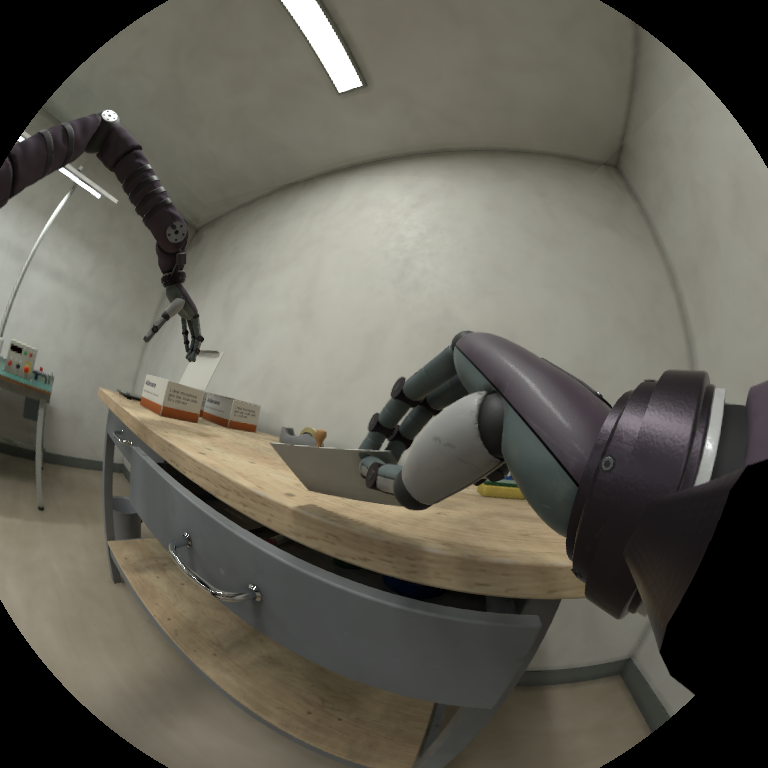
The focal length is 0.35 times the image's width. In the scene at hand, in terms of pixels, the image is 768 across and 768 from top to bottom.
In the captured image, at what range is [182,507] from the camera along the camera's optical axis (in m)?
0.245

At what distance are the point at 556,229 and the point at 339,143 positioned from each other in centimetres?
147.2

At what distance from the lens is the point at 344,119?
1.057 m

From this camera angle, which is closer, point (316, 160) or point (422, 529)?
point (422, 529)

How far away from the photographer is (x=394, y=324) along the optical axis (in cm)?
100.7

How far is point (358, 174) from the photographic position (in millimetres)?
1390

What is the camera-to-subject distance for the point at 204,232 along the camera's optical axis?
6.689ft

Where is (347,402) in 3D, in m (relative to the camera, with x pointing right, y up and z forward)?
(-0.137, -0.069, 0.989)

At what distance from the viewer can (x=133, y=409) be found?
19.38 inches

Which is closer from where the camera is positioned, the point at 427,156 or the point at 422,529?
the point at 422,529

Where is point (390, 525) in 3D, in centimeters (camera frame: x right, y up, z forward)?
(0.6, -14.0, 23.7)

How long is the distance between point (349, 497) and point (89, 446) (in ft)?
9.526

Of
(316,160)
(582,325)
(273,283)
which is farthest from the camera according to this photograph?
(316,160)

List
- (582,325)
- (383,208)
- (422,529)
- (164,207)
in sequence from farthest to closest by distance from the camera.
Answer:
(383,208) > (582,325) > (164,207) > (422,529)

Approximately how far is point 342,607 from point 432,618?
0.074 m

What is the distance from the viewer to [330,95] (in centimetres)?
87.1

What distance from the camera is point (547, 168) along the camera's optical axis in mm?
964

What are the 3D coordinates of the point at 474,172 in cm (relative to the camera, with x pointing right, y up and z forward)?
(50.9, 118.9, 109.9)

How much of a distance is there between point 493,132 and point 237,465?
1959 mm

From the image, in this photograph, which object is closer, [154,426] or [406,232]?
[154,426]

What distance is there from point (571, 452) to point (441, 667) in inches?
8.85

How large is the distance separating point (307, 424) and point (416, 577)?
904mm

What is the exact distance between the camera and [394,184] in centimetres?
124.7
